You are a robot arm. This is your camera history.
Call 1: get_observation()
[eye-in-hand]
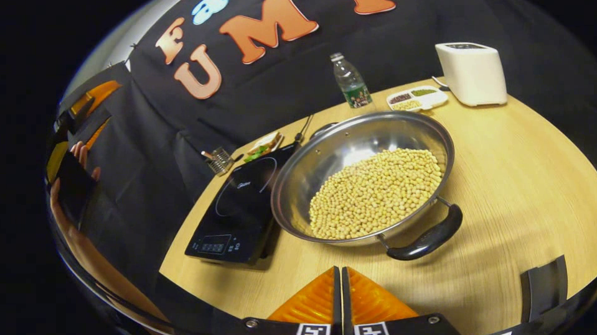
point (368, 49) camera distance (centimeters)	59.4
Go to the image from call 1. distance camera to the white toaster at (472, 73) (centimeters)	25.2
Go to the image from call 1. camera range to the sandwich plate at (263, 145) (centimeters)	65.0
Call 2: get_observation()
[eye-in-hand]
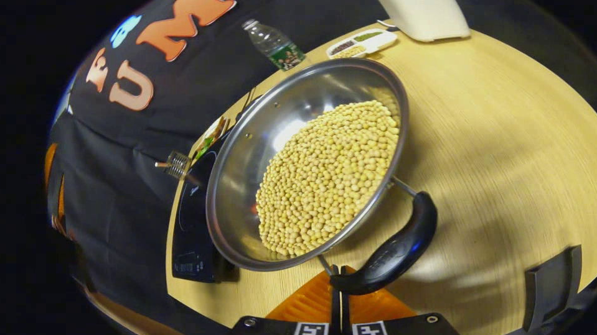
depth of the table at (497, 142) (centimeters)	11.4
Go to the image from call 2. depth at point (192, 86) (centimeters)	66.1
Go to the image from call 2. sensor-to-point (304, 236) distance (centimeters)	18.2
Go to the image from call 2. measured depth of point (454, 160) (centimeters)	13.8
